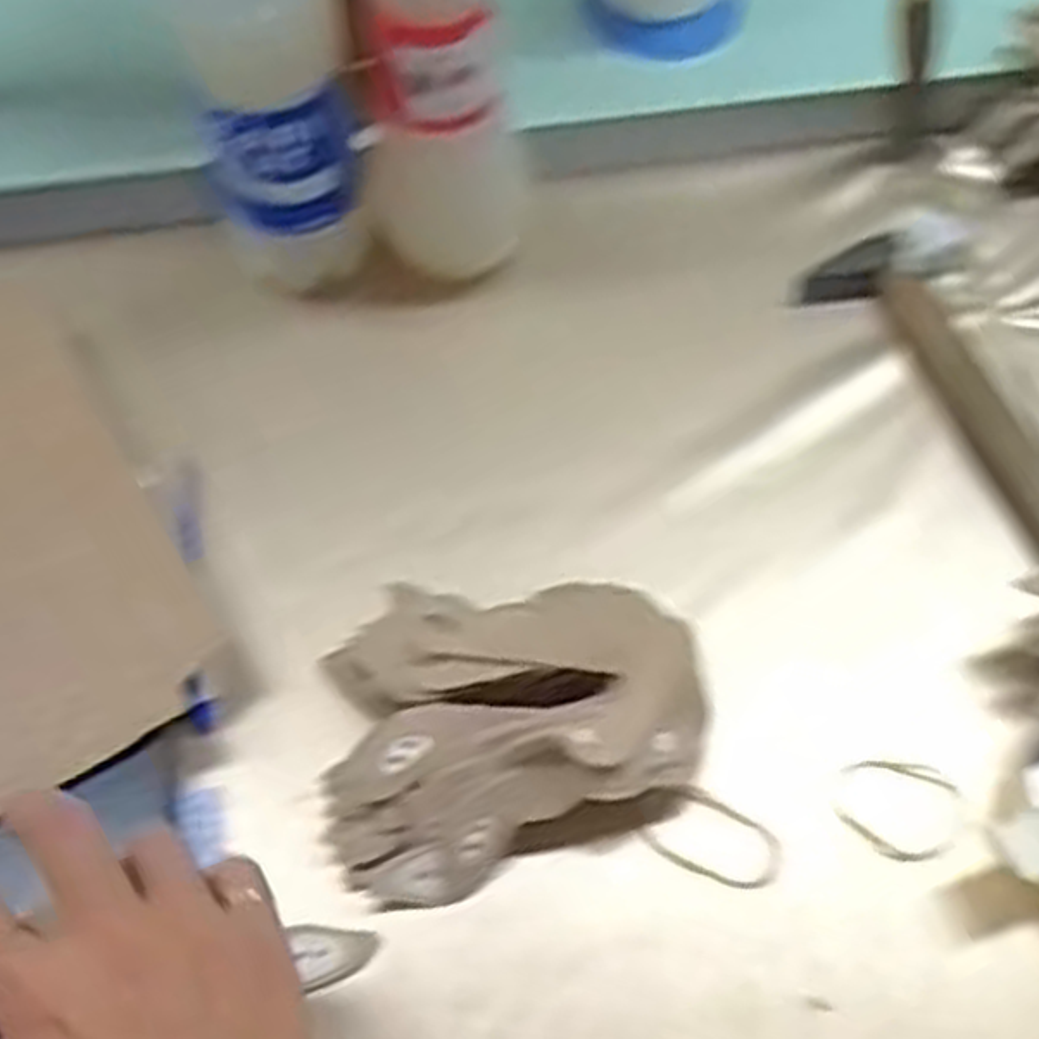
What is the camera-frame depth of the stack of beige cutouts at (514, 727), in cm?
49.4
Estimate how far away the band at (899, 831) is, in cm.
50.5
